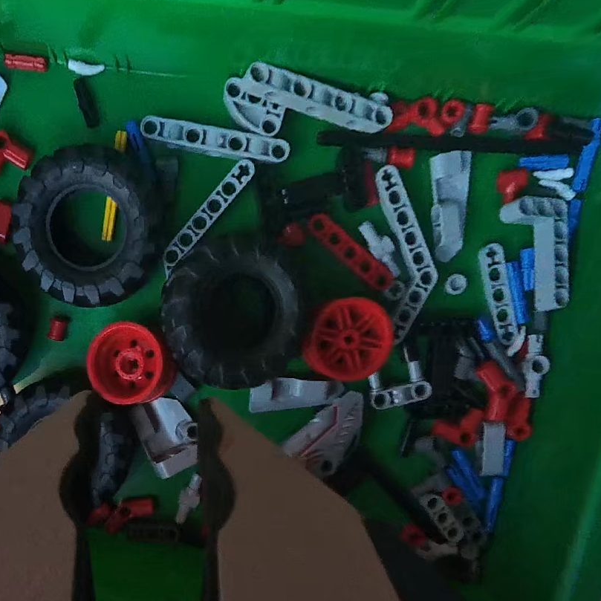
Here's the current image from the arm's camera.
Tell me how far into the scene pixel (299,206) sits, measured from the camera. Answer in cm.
24.7
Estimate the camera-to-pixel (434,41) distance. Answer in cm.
22.2
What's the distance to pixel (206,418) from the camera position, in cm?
12.0
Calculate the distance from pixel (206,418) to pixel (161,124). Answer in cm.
14.9
